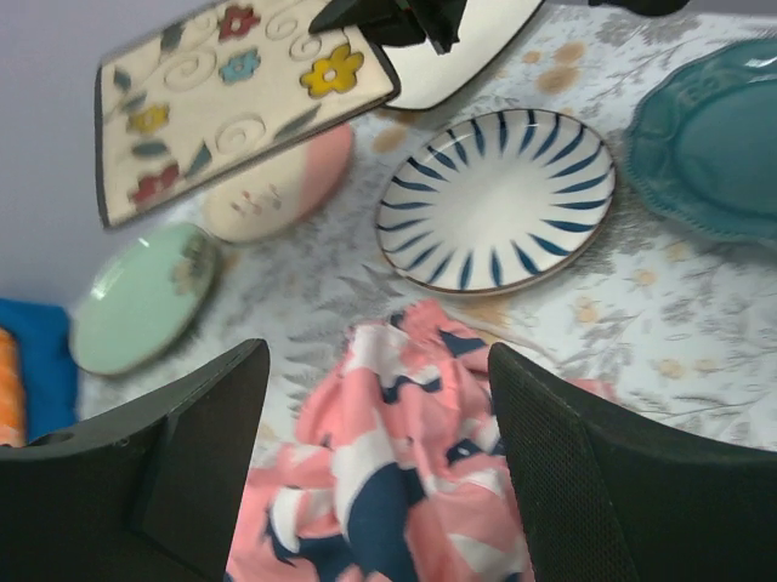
the depth move for the square plate located at <233, 84> to reach the pink patterned cloth located at <392, 490>, relative to the camera, is closer
Since the square plate located at <233, 84> won't move, the pink patterned cloth located at <392, 490> must go to the left in the image to meet it.
To place the blue-striped plate located at <503, 199> at the square plate located at <233, 84>, the robot would have to move it horizontally to the left in the image.
Sliding the pink patterned cloth located at <392, 490> over to the square plate located at <233, 84> would move it in the image in this vertical direction: up.
